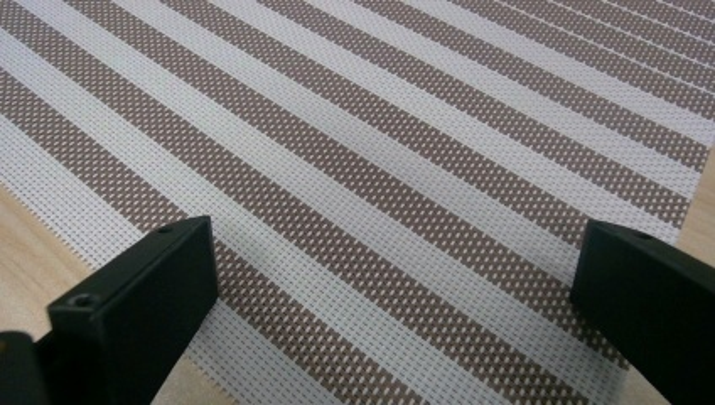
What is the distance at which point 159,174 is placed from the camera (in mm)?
116

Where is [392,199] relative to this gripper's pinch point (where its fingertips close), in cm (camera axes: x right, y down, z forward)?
(0.2, -0.7, 0.0)

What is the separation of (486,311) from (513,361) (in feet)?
0.045

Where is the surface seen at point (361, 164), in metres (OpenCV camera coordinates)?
(0.002, -0.012, 0.118)

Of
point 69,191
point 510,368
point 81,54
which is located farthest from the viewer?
point 81,54

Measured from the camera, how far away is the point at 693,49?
139 millimetres

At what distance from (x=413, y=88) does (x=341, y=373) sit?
0.096 metres

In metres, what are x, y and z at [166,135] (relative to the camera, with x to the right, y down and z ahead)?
(-0.064, -0.022, 0.122)

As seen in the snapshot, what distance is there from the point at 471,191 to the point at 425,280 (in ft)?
0.106

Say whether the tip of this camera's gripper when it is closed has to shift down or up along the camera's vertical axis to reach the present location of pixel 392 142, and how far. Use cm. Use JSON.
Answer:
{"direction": "up", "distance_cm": 2.6}

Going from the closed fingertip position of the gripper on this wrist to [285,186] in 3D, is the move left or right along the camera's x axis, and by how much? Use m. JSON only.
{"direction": "left", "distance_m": 0.031}

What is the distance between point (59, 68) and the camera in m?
0.134

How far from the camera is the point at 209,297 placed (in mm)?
90

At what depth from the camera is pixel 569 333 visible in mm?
96

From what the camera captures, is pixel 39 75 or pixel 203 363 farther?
pixel 39 75

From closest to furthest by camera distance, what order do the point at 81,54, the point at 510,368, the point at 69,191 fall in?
the point at 510,368 < the point at 69,191 < the point at 81,54

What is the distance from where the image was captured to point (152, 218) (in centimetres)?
11.0

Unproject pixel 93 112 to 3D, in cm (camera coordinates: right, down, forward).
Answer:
(-9.1, -3.1, 12.6)

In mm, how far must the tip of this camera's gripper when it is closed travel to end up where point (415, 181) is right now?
16

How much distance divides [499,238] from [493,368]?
36mm

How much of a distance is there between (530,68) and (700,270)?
0.316 feet

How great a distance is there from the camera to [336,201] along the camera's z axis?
112 mm

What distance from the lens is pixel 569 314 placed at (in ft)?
0.319

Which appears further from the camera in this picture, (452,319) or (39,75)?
(39,75)

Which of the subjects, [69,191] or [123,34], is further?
[123,34]

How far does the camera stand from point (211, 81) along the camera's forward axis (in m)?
0.132

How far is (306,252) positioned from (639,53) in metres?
0.146
